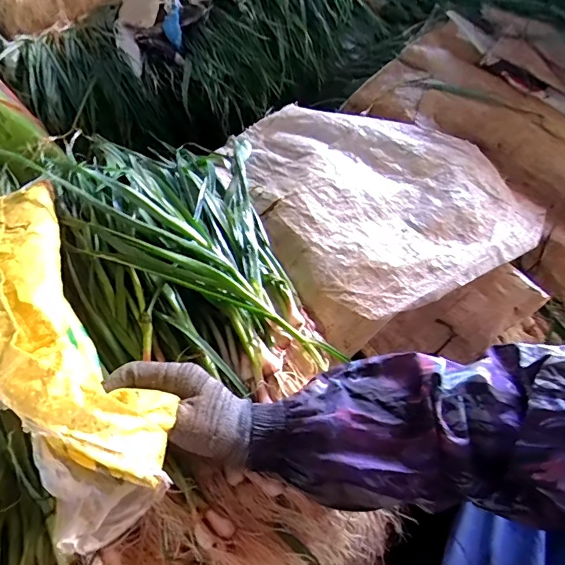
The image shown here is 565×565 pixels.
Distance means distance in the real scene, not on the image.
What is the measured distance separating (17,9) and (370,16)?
177.9 cm

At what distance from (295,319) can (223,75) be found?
27.65 inches

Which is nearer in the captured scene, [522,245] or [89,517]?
[89,517]

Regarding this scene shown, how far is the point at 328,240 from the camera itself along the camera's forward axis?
1.708ft

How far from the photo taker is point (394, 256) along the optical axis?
0.489 meters

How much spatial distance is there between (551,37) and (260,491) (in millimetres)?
986

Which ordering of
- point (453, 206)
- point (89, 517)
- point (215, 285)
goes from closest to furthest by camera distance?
point (89, 517), point (215, 285), point (453, 206)

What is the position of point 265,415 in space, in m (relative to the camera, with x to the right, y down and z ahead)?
(-0.013, 0.102, 0.319)

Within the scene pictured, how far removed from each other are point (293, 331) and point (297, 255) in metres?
0.136

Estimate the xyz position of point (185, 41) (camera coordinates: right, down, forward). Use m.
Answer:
(-0.214, -0.535, 0.925)

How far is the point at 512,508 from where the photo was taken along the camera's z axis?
0.307m

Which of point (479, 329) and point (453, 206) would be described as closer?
point (479, 329)

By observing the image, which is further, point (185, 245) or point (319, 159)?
point (319, 159)

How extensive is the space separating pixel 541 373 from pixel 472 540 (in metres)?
0.182

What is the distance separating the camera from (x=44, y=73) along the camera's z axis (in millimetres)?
1022

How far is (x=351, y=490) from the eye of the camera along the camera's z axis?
314 millimetres

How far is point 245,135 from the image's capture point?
30.72 inches

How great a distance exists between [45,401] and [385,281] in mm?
347

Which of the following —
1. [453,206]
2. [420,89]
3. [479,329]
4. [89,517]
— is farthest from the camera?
[420,89]

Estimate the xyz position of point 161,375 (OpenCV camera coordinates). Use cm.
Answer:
(-9.3, 7.2, 32.1)

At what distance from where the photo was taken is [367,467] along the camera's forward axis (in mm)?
297

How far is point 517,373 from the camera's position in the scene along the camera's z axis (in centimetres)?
32.5

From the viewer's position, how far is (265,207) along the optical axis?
2.007 feet
